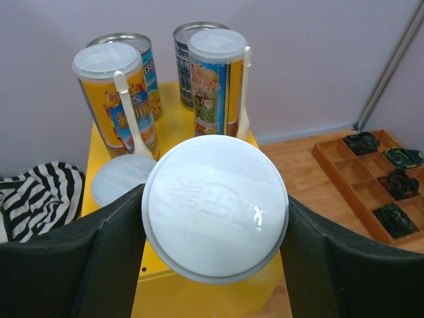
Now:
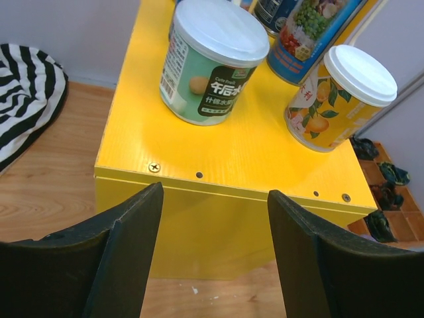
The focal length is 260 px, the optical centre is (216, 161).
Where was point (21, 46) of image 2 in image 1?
[46, 164]
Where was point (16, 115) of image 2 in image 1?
[50, 221]
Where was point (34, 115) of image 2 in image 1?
[62, 216]
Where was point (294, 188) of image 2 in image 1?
hidden
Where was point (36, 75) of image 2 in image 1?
[60, 183]
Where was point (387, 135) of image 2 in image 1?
[387, 119]
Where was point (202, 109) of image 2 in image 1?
hidden
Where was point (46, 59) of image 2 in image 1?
[65, 167]
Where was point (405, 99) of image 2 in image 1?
[389, 80]
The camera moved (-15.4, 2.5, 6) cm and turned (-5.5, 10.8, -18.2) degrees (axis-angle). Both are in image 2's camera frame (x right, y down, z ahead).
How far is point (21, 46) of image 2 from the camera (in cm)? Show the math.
Same point in image 1: (46, 164)
Lens distortion: small
Corrected for the turn = (46, 164) rotated by (5.5, -10.8, 18.2) degrees = (-24, 66)
Disparity in x = -24 - 21 = -45 px
Pixels from centre = -24 - 216 = -240 px
Depth = (focal length * move right - pixels from centre * move ahead) / disparity = (260 * (-15.4) - (-240) * 6) / (-45) = (-4004 - (-1440)) / (-45) = -2564 / (-45) = 57.0 cm
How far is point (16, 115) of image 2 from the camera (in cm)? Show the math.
Same point in image 1: (50, 221)
Lens distortion: small
Corrected for the turn = (50, 221) rotated by (5.5, -10.8, 18.2) degrees = (-36, 132)
Disparity in x = -36 - 16 = -52 px
Pixels from centre = -36 - 216 = -252 px
Depth = (focal length * move right - pixels from centre * move ahead) / disparity = (260 * (-15.4) - (-252) * 6) / (-52) = (-4004 - (-1512)) / (-52) = -2492 / (-52) = 47.9 cm
